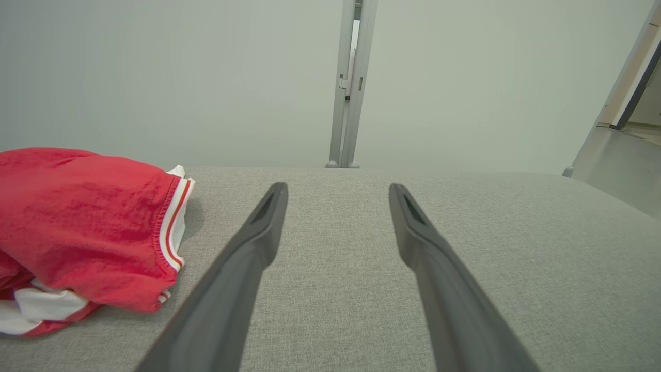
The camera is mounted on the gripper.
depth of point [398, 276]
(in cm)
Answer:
~26.1 cm.
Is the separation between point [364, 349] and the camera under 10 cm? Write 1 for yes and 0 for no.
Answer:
0
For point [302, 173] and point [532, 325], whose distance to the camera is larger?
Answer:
Point [302, 173].
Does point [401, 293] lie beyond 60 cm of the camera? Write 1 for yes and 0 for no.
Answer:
0
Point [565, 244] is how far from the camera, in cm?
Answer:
~33.1 cm.
